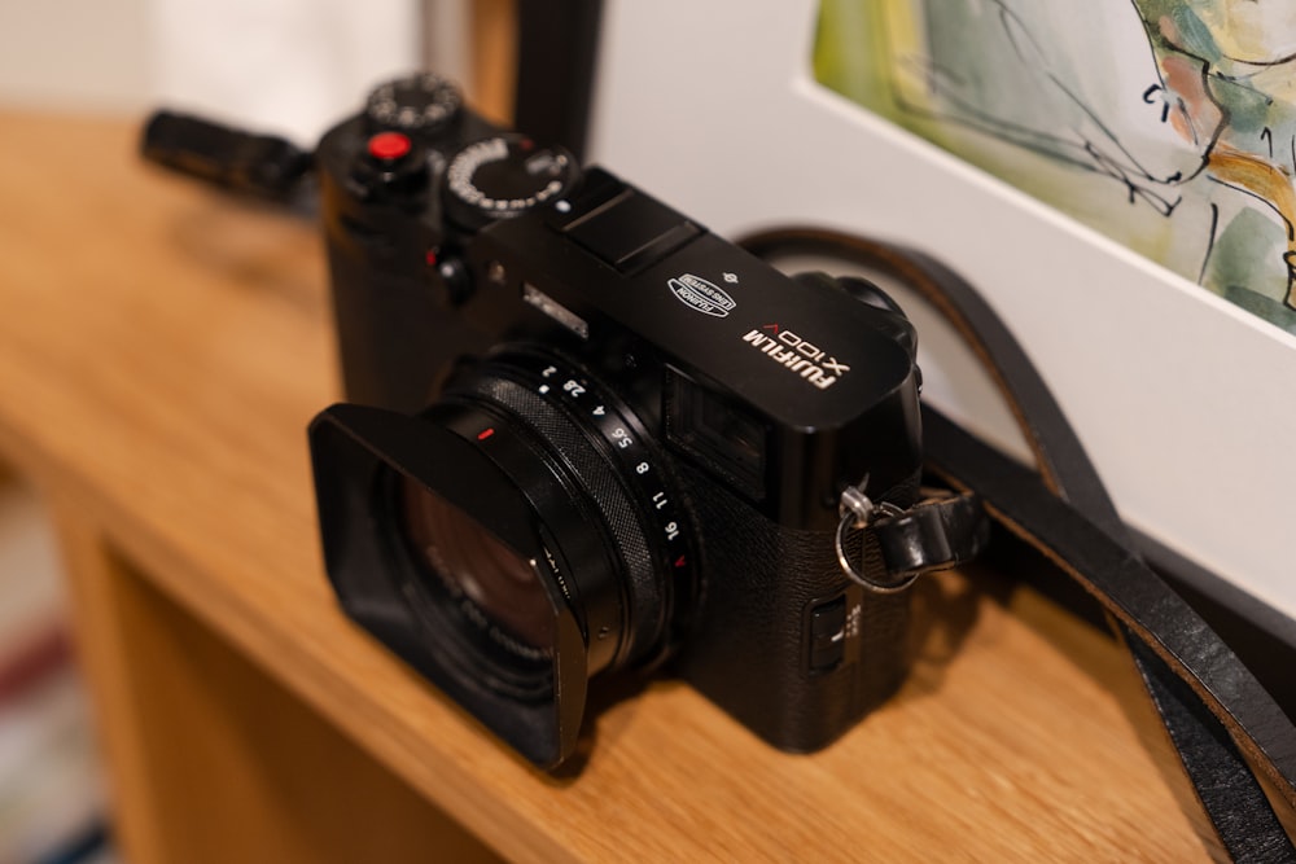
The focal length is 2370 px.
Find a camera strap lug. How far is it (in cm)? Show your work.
Location: (907, 536)
Edges: (835, 545), (989, 525)
Size in pixels = sqrt((989 - 835)^2 + (545 - 525)^2) = 155 px
Actual size: about 2.2 cm
Distance from the camera = focal length * actual size / size in pixels = 2370 * 2.2 / 155 = 33.6 cm
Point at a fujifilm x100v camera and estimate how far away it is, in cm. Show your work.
Location: (591, 432)
Edges: (156, 121), (876, 701)
Size in pixels = sqrt((876 - 156)^2 + (701 - 121)^2) = 925 px
Actual size: about 13.7 cm
Distance from the camera = focal length * actual size / size in pixels = 2370 * 13.7 / 925 = 35.1 cm
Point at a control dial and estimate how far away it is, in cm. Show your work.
Location: (506, 179)
Edges: (446, 194), (574, 161)
Size in pixels = sqrt((574 - 446)^2 + (194 - 161)^2) = 132 px
Actual size: about 2.1 cm
Distance from the camera = focal length * actual size / size in pixels = 2370 * 2.1 / 132 = 37.7 cm
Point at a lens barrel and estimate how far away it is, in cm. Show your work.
Location: (506, 540)
Edges: (373, 408), (634, 665)
Size in pixels = sqrt((634 - 373)^2 + (665 - 408)^2) = 366 px
Actual size: about 5.4 cm
Distance from the camera = focal length * actual size / size in pixels = 2370 * 5.4 / 366 = 35.0 cm
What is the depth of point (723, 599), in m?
0.358
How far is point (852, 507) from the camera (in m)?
0.329
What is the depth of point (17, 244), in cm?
45.7
